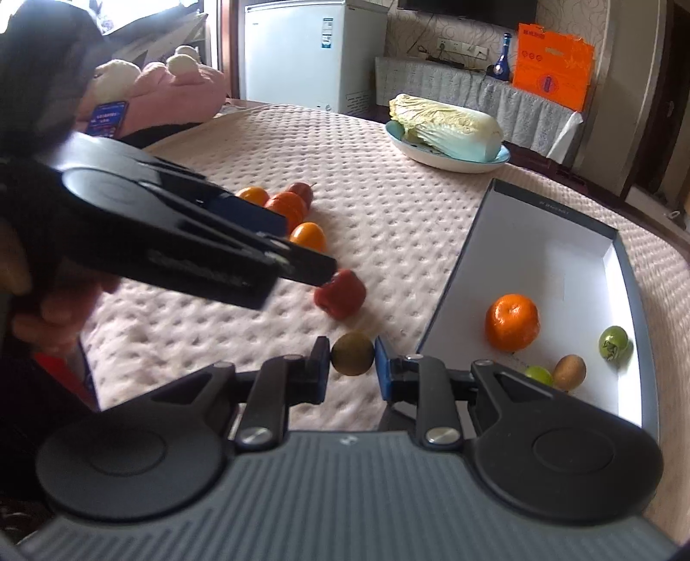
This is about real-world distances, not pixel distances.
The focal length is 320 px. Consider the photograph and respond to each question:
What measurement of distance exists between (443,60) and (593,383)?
2.210 meters

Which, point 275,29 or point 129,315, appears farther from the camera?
point 275,29

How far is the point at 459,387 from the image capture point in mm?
85

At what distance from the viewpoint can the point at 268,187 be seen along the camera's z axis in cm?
36.4

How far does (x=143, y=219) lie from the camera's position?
3.18 inches

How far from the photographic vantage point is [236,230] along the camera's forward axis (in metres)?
0.122

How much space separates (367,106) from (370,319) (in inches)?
81.51

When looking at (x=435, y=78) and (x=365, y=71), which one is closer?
(x=435, y=78)

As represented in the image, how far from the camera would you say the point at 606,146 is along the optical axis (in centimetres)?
140.4

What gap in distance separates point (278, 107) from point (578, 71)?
144.1 centimetres

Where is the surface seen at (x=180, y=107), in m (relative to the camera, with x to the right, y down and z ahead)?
(-0.308, -0.287, 0.471)

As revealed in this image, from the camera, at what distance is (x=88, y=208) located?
0.223 ft

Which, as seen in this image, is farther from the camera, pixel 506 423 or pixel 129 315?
pixel 129 315

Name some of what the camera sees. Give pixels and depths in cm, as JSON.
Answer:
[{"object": "small round brown-green fruit", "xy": [352, 354], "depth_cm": 13.0}]

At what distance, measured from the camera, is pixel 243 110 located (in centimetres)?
60.1

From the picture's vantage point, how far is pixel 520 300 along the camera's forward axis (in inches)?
7.52

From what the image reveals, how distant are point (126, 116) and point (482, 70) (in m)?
1.997

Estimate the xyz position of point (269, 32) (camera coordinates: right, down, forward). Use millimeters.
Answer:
(-522, -1504, 1622)
